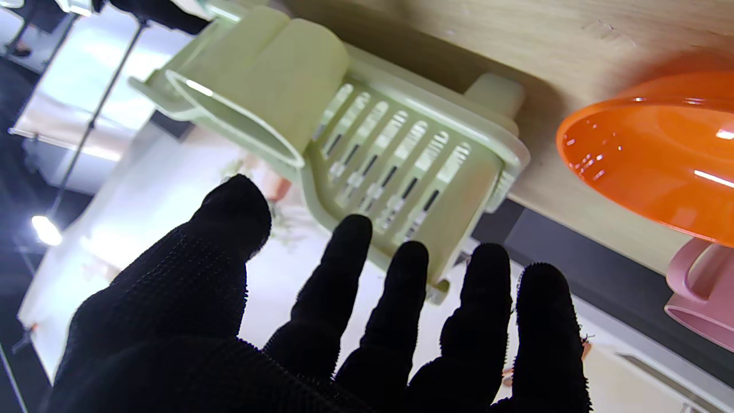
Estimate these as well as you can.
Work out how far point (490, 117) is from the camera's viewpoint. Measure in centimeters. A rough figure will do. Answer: About 25 centimeters.
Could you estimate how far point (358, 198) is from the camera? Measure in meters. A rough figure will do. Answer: About 0.26 meters.
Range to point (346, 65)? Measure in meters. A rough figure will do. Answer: About 0.27 meters.
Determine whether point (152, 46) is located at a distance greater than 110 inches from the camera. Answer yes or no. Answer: No.
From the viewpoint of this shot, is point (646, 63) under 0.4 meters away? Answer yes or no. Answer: Yes.
